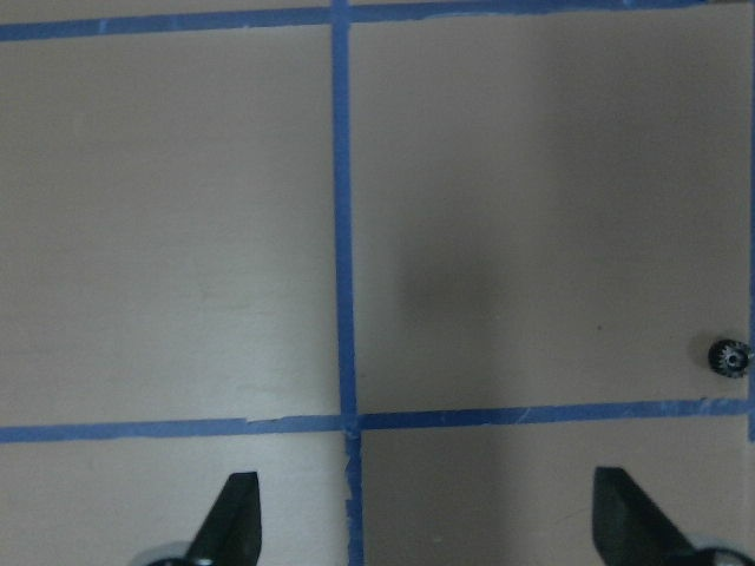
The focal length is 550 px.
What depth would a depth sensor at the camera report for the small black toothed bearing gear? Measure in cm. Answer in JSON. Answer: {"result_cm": 31.0}
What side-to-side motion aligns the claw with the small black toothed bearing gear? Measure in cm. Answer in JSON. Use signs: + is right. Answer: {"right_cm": 18.4}
